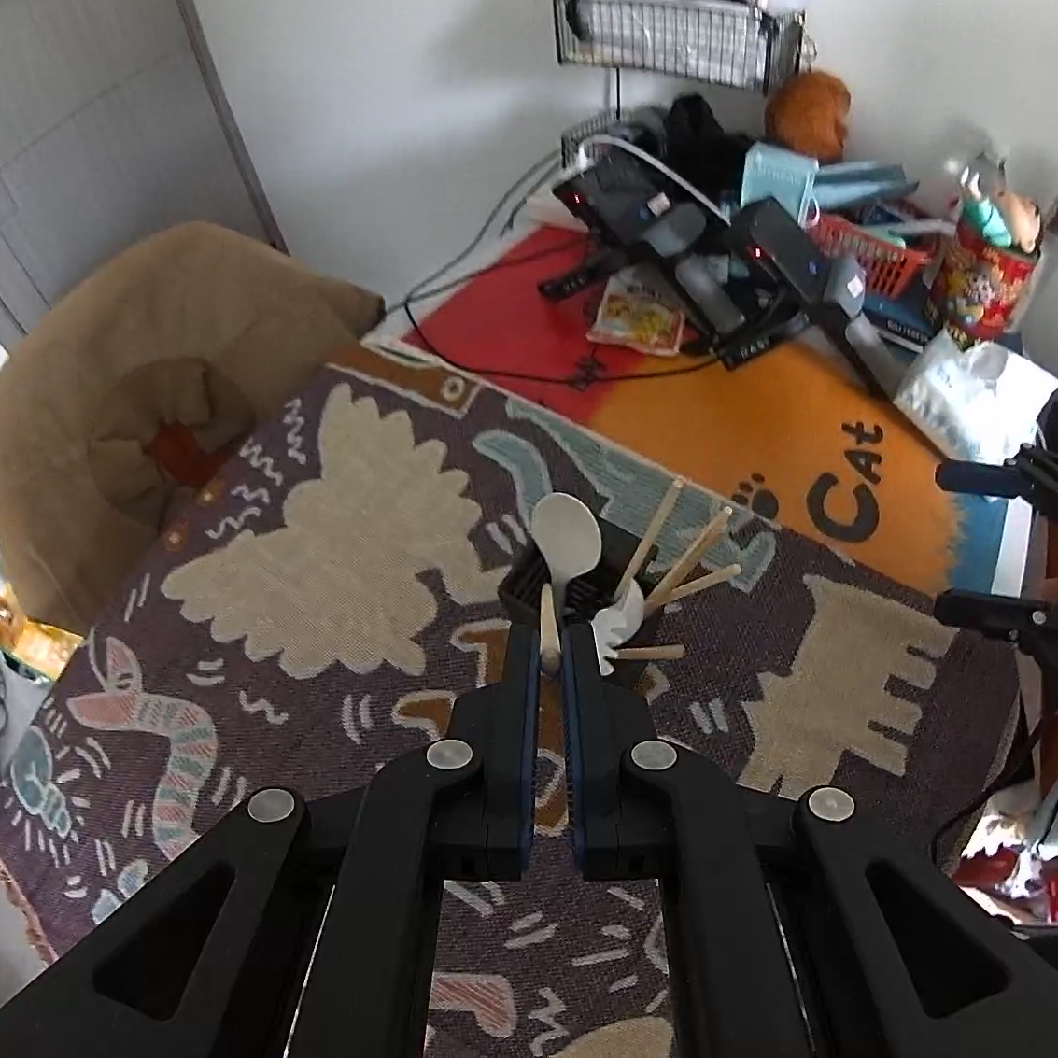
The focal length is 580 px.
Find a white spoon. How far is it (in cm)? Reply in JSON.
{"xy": [575, 542], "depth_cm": 26.2}
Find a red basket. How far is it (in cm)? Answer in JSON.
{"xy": [892, 267], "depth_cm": 52.1}
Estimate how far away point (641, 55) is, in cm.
48.2
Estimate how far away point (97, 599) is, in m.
0.51
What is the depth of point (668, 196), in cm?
51.1
